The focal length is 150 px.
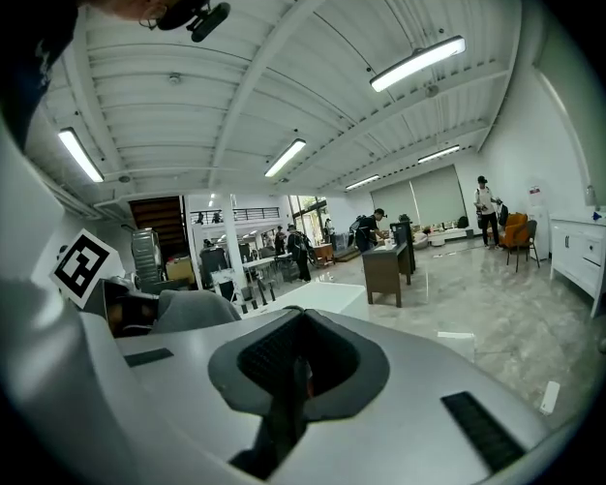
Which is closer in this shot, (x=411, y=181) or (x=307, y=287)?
(x=307, y=287)

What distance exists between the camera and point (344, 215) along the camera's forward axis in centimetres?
491.4

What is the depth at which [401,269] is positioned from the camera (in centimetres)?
231.7

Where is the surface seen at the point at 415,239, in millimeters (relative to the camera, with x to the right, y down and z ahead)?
(3812, -75, 4257)

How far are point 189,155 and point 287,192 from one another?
9.371ft

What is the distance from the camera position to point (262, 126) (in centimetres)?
184.3

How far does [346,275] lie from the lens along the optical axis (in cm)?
357.5

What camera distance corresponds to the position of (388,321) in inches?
55.75

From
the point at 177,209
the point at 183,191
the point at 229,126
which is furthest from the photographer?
the point at 177,209

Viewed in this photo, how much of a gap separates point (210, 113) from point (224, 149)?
603 mm

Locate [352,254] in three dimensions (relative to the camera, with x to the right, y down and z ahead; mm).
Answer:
(1974, 465, 5633)

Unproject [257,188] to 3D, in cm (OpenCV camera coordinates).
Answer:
(-128.2, -154.3, 391.2)

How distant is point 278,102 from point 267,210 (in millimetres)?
3658

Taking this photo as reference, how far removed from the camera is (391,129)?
7.242 ft

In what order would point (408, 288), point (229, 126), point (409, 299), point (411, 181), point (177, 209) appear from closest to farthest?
point (229, 126)
point (409, 299)
point (408, 288)
point (177, 209)
point (411, 181)

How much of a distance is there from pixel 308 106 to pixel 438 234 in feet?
16.960

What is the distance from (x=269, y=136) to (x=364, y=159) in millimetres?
2658

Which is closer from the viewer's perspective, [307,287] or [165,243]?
[307,287]

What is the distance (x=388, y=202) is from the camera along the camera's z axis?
4481 millimetres

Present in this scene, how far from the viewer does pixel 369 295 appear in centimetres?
194.2

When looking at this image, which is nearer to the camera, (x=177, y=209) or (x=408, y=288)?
(x=408, y=288)

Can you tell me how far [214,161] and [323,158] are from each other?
2135 millimetres

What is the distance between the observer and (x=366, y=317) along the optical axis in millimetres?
1208
